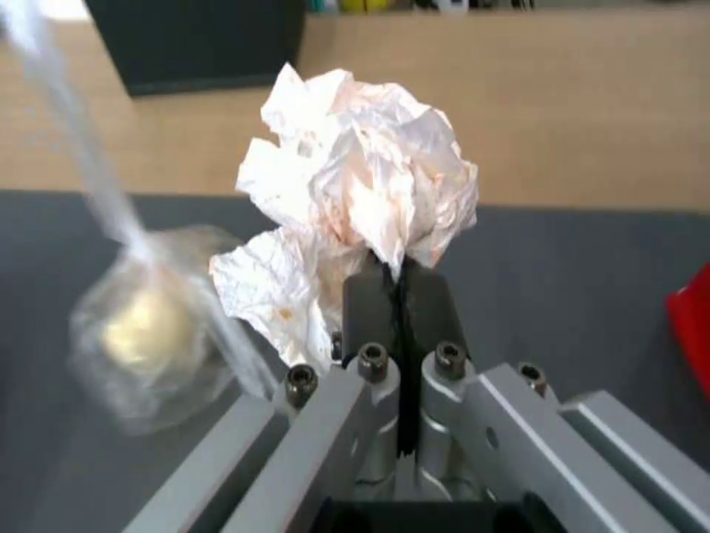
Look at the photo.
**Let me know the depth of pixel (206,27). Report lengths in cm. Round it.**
It's roughly 36 centimetres from the lens.

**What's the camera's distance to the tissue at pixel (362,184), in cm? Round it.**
Maybe 14 centimetres.

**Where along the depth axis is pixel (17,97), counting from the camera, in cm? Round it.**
45 centimetres.

